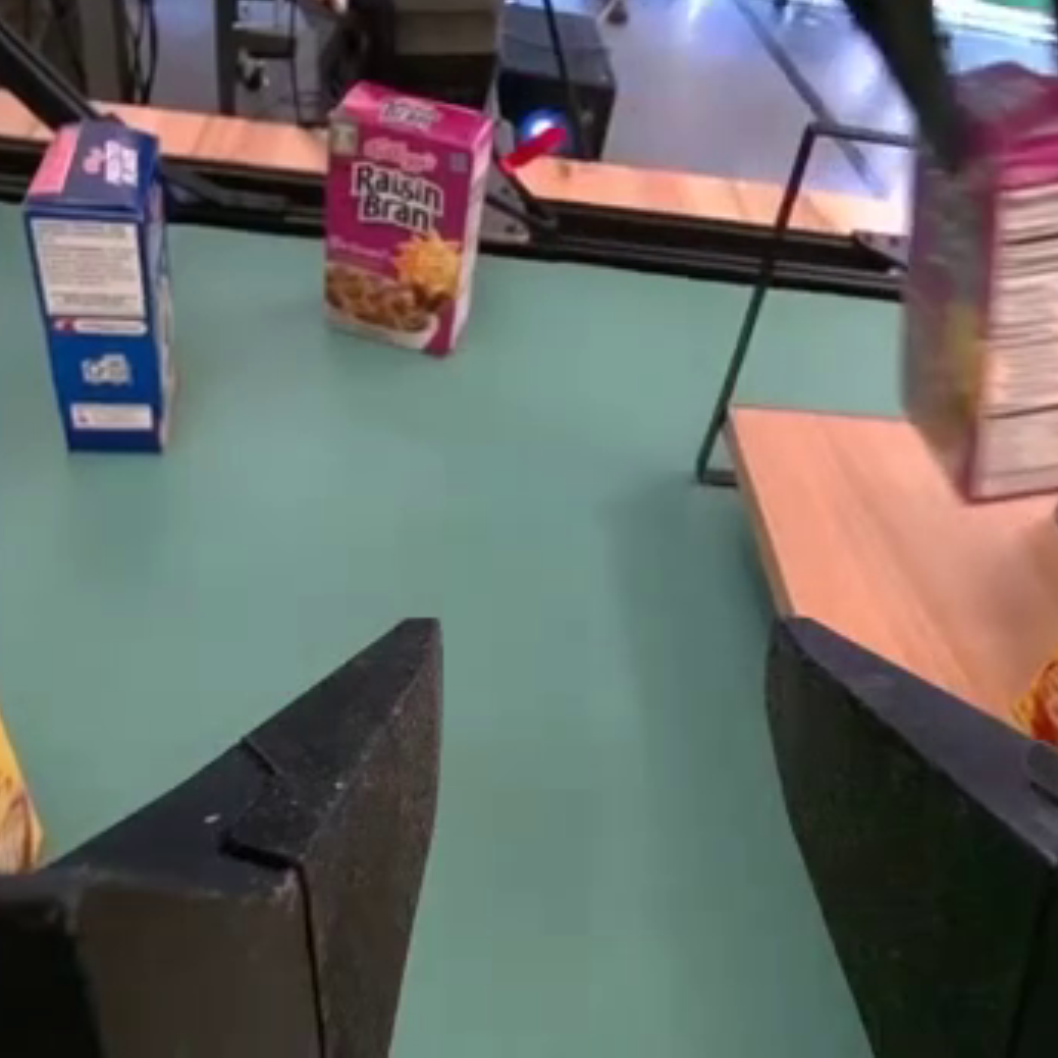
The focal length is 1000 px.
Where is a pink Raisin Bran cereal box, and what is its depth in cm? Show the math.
Position in the image: (408, 142)
Endpoints: (381, 336), (417, 100)
Size in the image = sqrt((417 - 381)^2 + (336 - 100)^2) = 239 px
True size: about 12.3 cm
Distance from the camera = focal length * true size / size in the image = 1000 * 12.3 / 239 = 51.5 cm
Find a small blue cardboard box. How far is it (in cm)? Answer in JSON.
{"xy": [96, 212], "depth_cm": 37.5}
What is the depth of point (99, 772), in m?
0.33
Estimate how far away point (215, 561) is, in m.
0.41
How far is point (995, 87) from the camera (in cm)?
29.8
